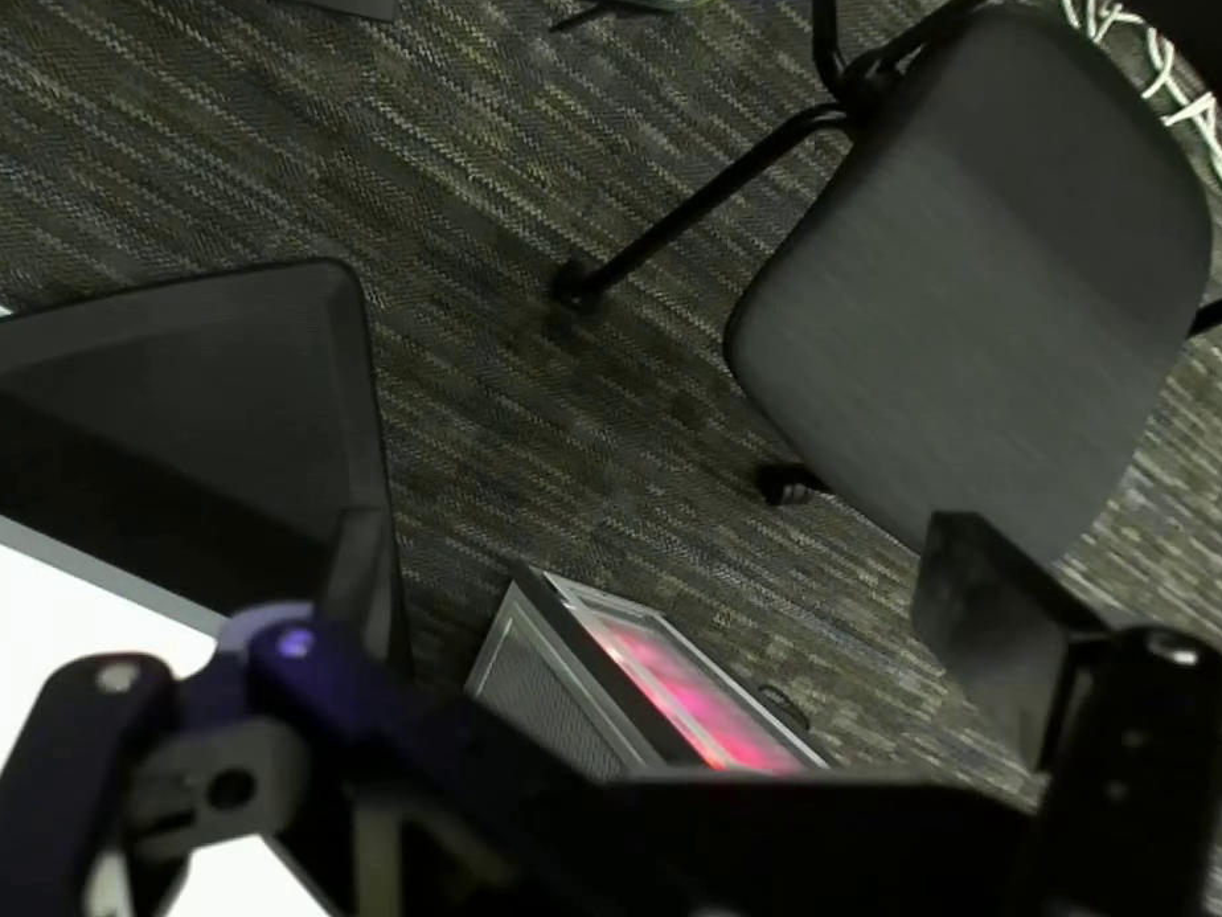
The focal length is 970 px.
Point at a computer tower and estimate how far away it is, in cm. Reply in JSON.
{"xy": [557, 679], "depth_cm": 109.4}
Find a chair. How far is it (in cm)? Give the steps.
Location: (980, 283)
Edge pixels: (786, 436), (1120, 75)
Apparent span = √((1120 − 786)² + (436 − 75)²) = 492 px
Physical span ≈ 43.8 cm
Depth = focal length × physical span / apparent span = 970 × 43.8 / 492 = 86.4 cm
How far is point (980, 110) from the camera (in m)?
0.828
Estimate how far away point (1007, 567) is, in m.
0.136
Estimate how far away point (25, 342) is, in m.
1.036
